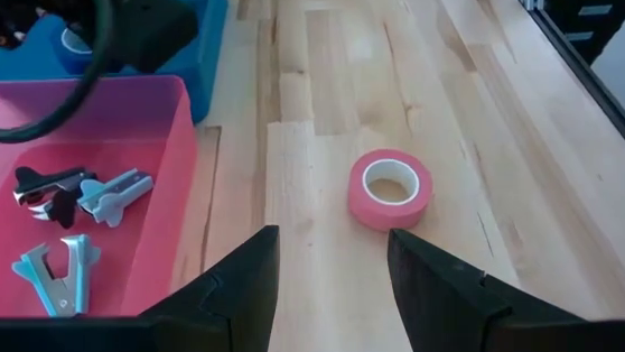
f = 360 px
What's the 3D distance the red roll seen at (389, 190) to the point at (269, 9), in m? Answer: 0.304 meters
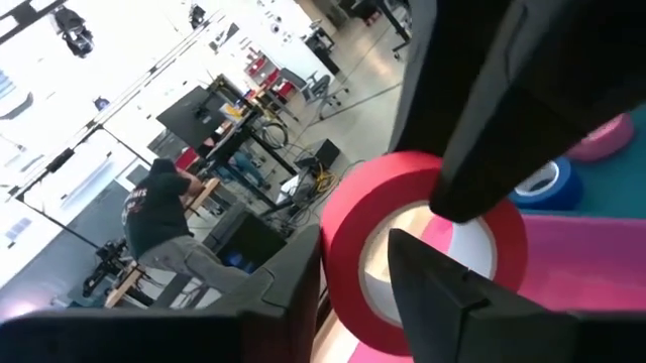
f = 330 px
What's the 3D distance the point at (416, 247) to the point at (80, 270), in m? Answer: 3.819 meters
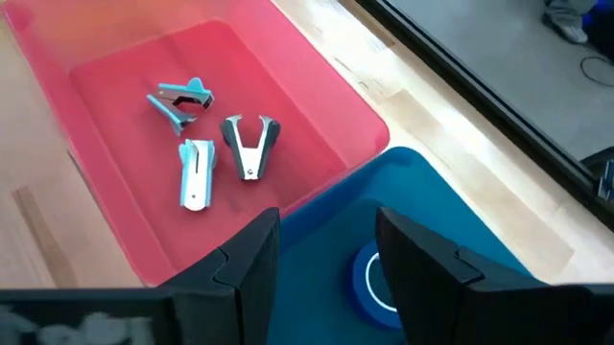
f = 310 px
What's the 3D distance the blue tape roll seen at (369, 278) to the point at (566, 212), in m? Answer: 0.217 meters
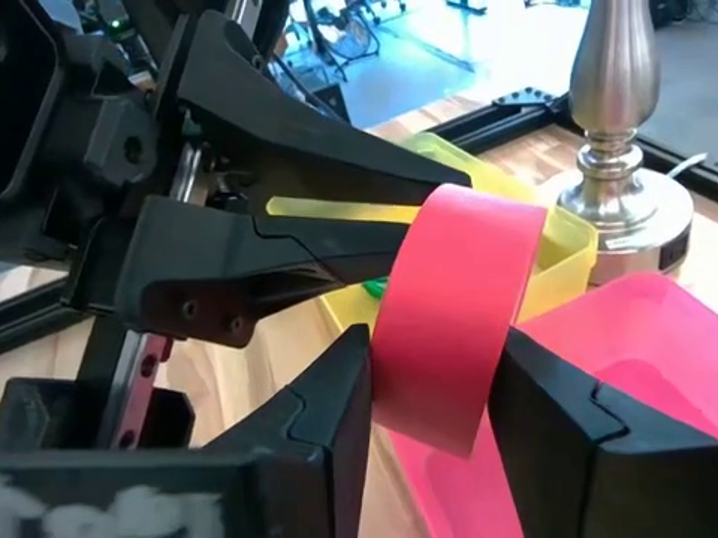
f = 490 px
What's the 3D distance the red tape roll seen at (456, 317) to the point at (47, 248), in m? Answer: 0.104 meters
